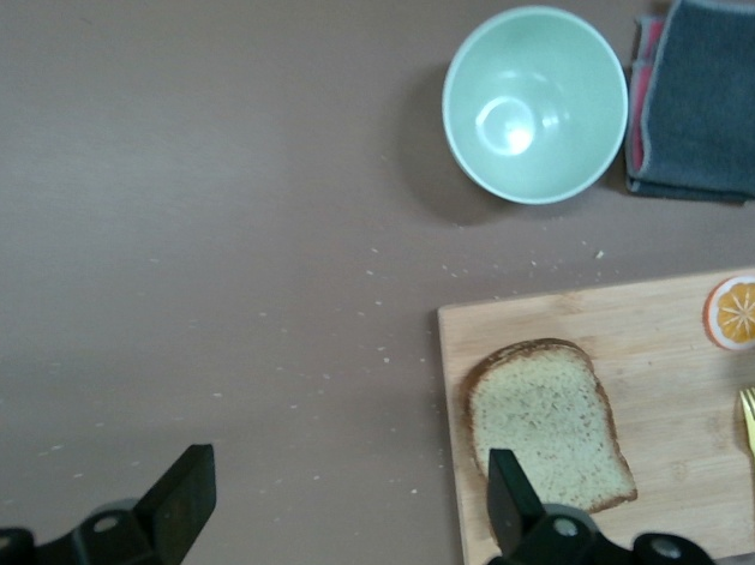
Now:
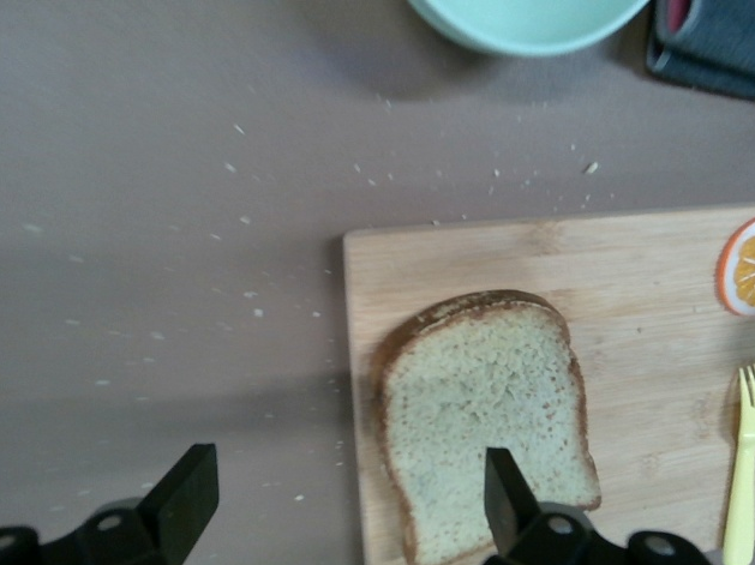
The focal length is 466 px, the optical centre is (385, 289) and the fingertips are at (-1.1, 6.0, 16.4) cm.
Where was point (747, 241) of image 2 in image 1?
[722, 296]
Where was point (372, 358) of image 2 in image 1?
[461, 386]
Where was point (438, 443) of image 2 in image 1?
[509, 443]
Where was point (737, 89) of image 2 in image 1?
[694, 196]
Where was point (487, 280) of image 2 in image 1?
[533, 332]
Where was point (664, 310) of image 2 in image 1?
[667, 348]
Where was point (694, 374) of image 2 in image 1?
[702, 397]
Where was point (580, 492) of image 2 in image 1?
[619, 485]
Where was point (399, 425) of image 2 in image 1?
[481, 429]
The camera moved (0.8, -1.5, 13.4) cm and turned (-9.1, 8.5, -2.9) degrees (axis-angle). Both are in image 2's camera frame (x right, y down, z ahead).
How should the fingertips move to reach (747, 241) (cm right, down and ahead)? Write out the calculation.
Match in image 1: (722, 296)
Lens distortion: small
Without the rotation = (722, 296) rotated by (9.1, -8.5, 2.9) degrees = (629, 238)
Disparity in x = 629 - 747 = -118 px
Pixels from centre = 629 - 385 = 244 px
Depth = (focal length * move right - pixels from centre * move ahead) / disparity = (466 * 0.8 - 244 * 13.4) / (-118) = (372.8 - 3269.6) / (-118) = -2896.8 / (-118) = 24.5 cm
Right of the camera ~ 19.2 cm
Down from the camera ~ -2.6 cm
Offset = (right, down, depth) - fingertips = (19.2, -2.6, 24.5) - (-1.1, 6.0, 16.4) = (20.3, -8.6, 8.1) cm
Would closing now pinch that exact spot? no
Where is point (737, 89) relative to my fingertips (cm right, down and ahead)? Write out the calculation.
Match in image 1: (694, 196)
Lens distortion: small
Without the rotation = (694, 196) rotated by (9.1, -8.5, 2.9) degrees = (619, 141)
Disparity in x = 619 - 737 = -118 px
Pixels from centre = 619 - 385 = 234 px
Depth = (focal length * move right - pixels from centre * move ahead) / disparity = (466 * 0.8 - 234 * 13.4) / (-118) = (372.8 - 3135.6) / (-118) = -2762.8 / (-118) = 23.4 cm
Right of the camera ~ 17.9 cm
Down from the camera ~ -10.2 cm
Offset = (right, down, depth) - fingertips = (17.9, -10.2, 23.4) - (-1.1, 6.0, 16.4) = (19.0, -16.2, 7.0) cm
Would closing now pinch that exact spot? no
